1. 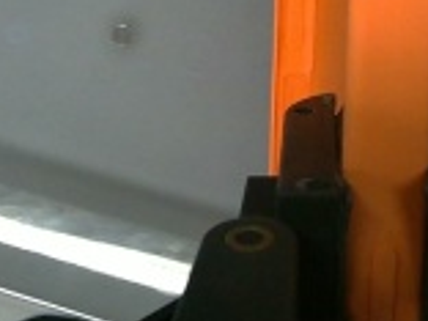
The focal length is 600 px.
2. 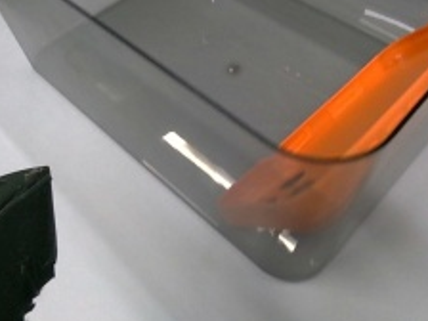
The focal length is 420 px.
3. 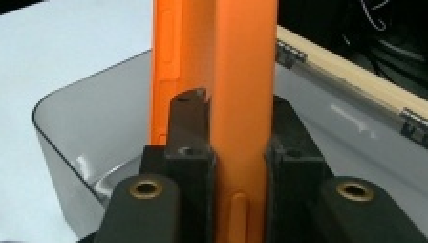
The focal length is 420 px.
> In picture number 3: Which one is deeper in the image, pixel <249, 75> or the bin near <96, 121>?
The bin near <96, 121>.
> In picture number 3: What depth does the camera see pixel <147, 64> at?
~11.7 inches.
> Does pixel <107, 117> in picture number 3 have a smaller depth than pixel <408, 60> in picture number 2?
No.
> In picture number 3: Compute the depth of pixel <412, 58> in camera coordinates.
~63.6 inches.
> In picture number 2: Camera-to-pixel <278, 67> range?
~10.0 inches.
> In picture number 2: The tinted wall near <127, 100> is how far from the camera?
~6.4 inches.
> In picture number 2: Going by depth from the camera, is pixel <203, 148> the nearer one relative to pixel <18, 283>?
No.
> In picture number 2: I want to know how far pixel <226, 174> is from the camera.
~5.5 inches.
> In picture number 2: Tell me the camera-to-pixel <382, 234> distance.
~7.6 inches.
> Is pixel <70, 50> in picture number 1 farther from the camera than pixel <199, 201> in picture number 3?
Yes.
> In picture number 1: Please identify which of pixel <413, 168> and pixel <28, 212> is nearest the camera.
Pixel <413, 168>.
